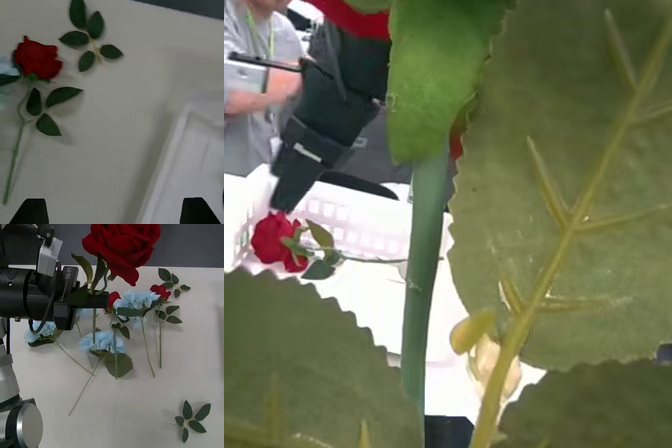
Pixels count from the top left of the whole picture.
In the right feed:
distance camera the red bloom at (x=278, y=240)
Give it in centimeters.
74
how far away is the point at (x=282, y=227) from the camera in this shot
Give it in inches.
29
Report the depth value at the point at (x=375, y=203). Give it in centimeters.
83
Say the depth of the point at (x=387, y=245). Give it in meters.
0.85
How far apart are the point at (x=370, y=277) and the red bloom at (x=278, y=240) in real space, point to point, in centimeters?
16
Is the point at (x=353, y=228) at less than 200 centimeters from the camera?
yes
